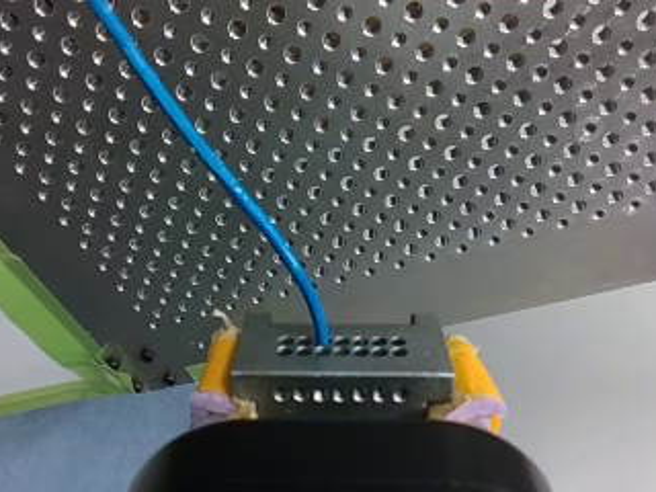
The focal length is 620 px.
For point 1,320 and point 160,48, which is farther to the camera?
point 1,320

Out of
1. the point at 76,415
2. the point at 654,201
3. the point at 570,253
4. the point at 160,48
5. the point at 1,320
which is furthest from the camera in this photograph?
the point at 76,415

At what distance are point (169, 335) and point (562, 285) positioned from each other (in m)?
0.273

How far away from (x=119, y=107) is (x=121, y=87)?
0.039 ft

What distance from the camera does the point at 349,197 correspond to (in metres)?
0.357

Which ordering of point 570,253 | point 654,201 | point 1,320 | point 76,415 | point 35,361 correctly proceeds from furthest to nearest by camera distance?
1. point 76,415
2. point 35,361
3. point 1,320
4. point 570,253
5. point 654,201

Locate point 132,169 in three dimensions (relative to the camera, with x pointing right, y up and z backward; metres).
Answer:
(-0.110, 0.043, -0.351)

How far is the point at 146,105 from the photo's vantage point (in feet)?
1.060

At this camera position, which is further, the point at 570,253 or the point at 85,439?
the point at 85,439

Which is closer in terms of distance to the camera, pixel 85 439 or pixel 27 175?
pixel 27 175

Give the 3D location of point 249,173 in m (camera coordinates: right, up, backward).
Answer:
(-0.044, 0.041, -0.349)

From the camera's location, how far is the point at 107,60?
12.15 inches

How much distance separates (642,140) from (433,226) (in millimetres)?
120

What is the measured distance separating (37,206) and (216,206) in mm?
106

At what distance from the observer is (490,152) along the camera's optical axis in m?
0.335

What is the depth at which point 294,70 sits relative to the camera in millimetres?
308

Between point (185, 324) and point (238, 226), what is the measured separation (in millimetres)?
101

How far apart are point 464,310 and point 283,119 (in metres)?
0.184

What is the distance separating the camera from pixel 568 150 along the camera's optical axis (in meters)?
0.338

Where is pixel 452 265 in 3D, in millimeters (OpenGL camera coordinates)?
(79, -12, -390)

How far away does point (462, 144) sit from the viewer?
332 mm

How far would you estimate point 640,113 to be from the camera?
0.318 metres

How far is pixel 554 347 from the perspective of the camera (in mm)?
464
